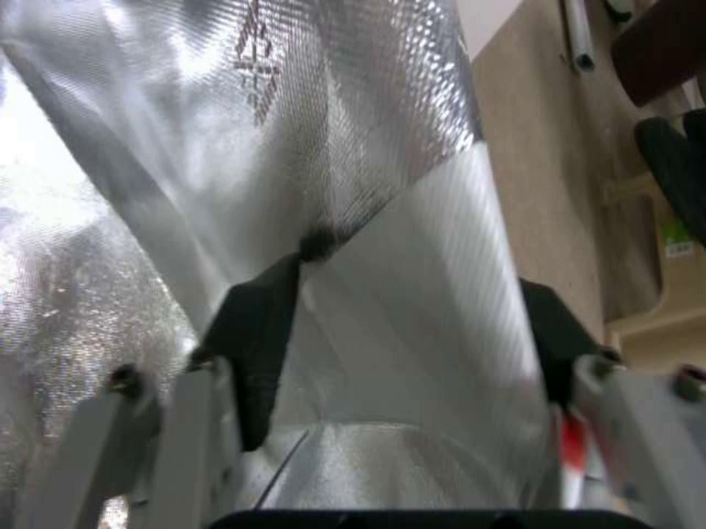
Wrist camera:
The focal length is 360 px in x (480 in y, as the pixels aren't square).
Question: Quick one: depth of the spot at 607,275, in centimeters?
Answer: The spot at 607,275 sits about 64.0 cm away.

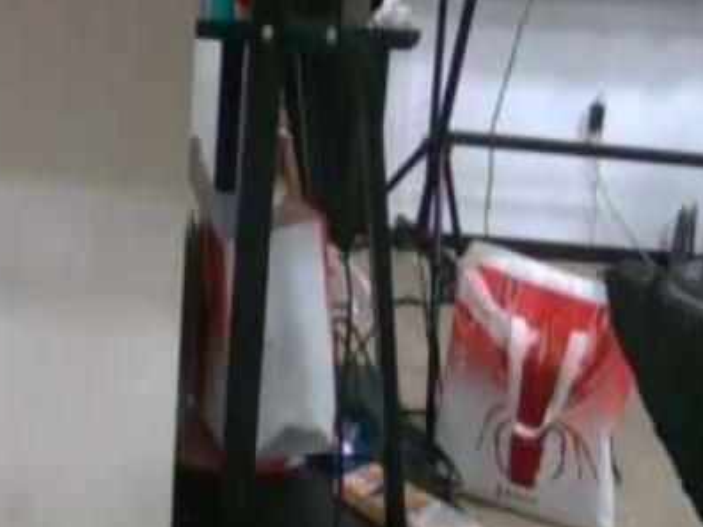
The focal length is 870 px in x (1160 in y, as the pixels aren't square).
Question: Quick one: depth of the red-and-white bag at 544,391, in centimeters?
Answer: The red-and-white bag at 544,391 sits about 143.0 cm away.

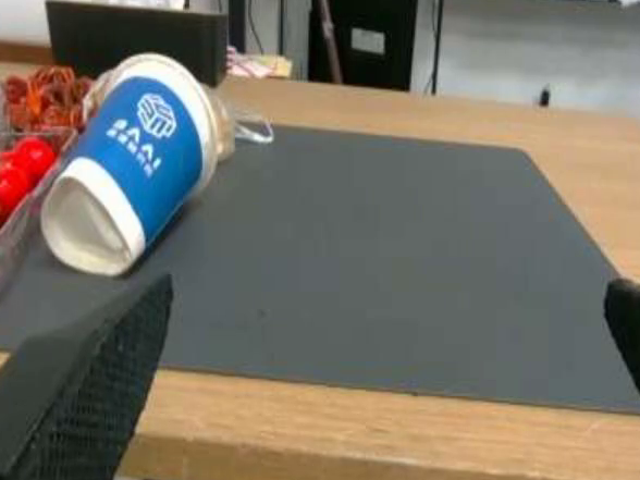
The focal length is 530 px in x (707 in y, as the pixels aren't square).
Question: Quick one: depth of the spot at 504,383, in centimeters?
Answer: The spot at 504,383 sits about 27.3 cm away.

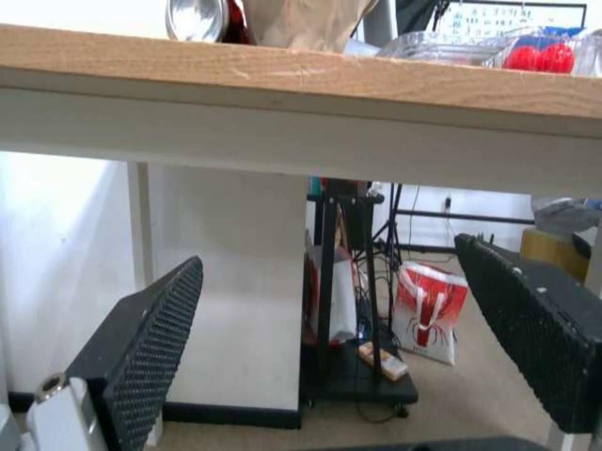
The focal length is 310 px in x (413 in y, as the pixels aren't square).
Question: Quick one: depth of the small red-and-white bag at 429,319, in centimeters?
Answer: The small red-and-white bag at 429,319 sits about 135.5 cm away.

